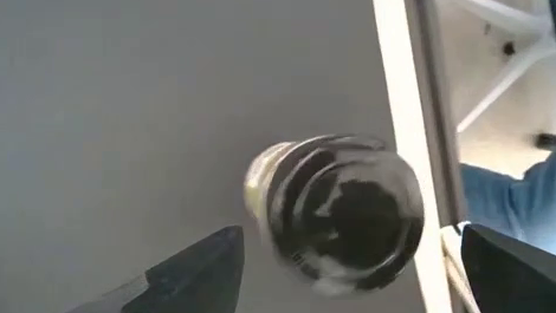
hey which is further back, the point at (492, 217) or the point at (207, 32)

the point at (492, 217)

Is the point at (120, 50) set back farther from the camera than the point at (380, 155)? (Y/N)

Y

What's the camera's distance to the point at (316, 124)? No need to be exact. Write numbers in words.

two hundred four millimetres

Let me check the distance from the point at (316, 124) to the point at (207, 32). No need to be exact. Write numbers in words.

seventy-one millimetres

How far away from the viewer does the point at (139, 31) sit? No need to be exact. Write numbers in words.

one hundred ninety-one millimetres

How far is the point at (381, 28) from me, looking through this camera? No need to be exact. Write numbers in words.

two hundred eight millimetres

